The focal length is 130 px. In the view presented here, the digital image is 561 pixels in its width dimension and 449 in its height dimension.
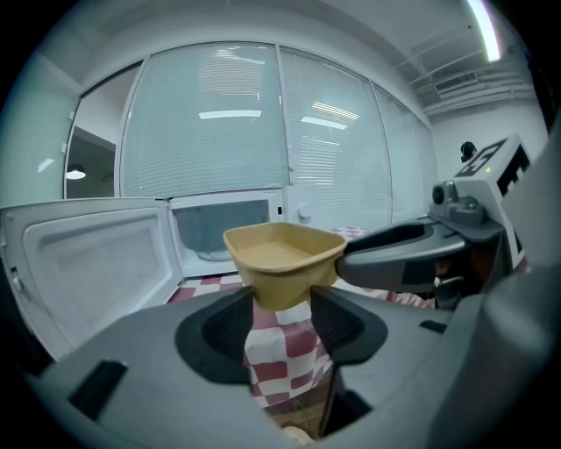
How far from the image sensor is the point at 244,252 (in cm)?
17.7

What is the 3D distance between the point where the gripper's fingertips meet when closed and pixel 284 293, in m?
0.017

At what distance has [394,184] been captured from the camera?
1.073 m

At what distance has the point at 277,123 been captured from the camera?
702mm

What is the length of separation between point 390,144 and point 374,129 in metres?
0.268

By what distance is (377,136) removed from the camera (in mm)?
947

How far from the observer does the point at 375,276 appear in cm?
8.0

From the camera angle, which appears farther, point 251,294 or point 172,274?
point 172,274

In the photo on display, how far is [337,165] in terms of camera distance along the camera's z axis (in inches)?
33.65

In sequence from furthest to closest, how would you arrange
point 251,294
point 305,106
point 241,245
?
point 305,106
point 241,245
point 251,294

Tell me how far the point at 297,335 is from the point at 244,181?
0.717 meters

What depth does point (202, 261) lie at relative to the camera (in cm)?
38.1

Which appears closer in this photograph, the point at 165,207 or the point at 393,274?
the point at 393,274

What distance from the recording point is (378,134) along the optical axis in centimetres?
94.9

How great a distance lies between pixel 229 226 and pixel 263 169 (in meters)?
0.375

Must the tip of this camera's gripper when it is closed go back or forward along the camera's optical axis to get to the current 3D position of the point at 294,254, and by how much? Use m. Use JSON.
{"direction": "forward", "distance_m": 0.053}

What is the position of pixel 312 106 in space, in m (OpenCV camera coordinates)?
(0.201, -0.836, 0.743)

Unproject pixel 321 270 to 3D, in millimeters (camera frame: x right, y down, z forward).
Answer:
(30, 37, 101)

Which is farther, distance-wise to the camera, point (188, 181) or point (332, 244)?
point (188, 181)

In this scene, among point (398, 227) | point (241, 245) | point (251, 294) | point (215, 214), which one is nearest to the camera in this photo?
point (251, 294)

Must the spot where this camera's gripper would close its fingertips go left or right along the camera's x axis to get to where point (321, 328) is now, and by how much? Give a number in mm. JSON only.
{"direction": "right", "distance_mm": 19}

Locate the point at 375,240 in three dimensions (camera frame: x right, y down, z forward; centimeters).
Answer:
(10.4, 1.9, 13.3)

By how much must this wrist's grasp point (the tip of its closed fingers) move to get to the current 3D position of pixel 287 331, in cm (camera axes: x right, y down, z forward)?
(-0.1, 13.4, 8.1)

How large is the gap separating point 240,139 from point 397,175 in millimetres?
1493

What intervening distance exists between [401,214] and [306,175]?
1211 mm

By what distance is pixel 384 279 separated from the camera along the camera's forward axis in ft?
0.245

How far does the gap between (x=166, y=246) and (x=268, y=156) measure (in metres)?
0.672
